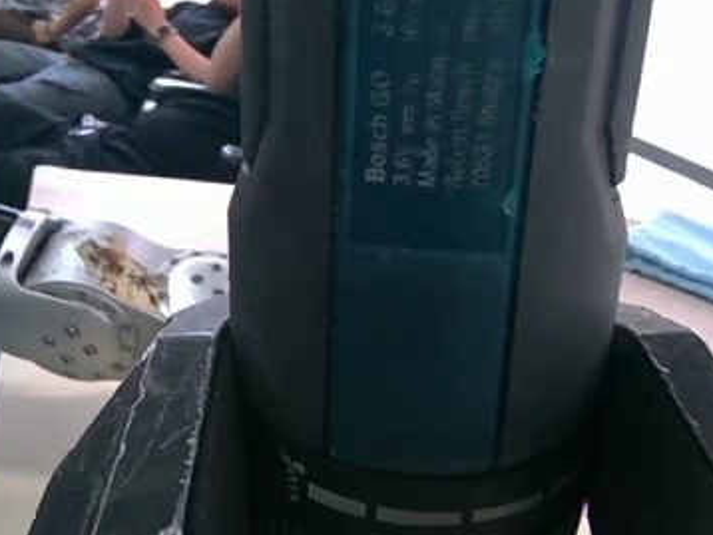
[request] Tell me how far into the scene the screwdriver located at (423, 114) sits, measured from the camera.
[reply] 61 millimeters.
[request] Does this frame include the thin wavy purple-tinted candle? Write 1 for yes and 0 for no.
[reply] 0
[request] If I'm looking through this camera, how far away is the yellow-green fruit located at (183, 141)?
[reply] I don't see any yellow-green fruit in this image.
